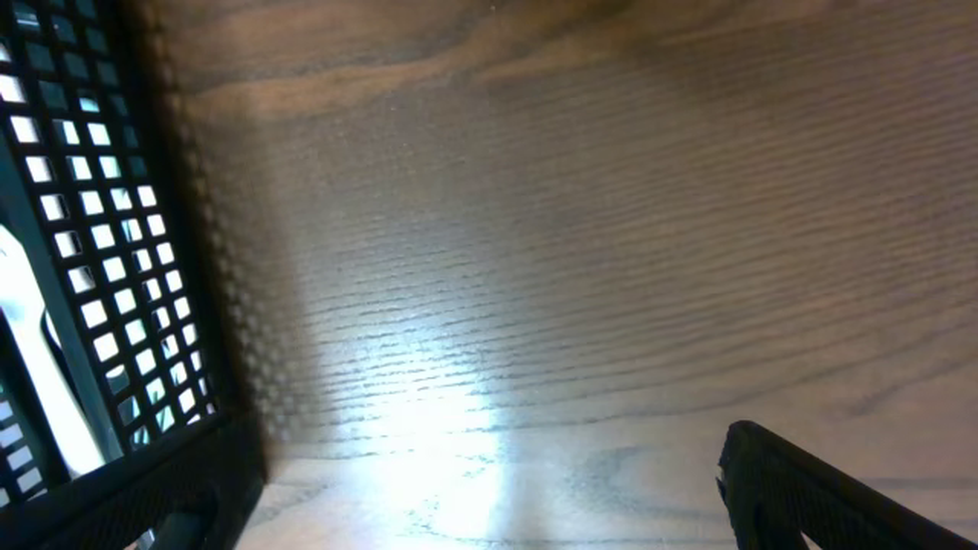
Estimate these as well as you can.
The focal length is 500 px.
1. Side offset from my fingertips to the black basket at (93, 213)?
left by 13.9 cm
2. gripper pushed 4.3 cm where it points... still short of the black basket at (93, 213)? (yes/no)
yes
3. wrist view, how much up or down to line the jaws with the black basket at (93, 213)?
up by 1.8 cm
